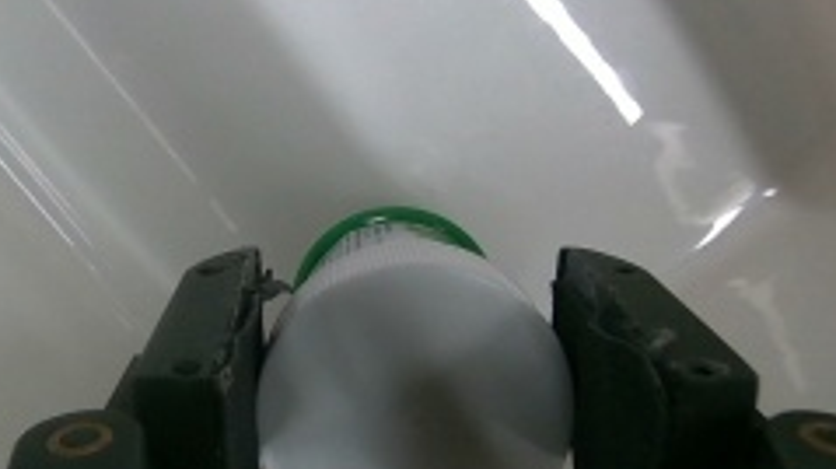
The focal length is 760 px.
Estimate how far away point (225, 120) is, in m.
0.160
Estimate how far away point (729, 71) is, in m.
0.153
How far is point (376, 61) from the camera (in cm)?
15.6
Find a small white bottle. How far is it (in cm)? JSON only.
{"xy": [414, 404], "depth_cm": 8.6}
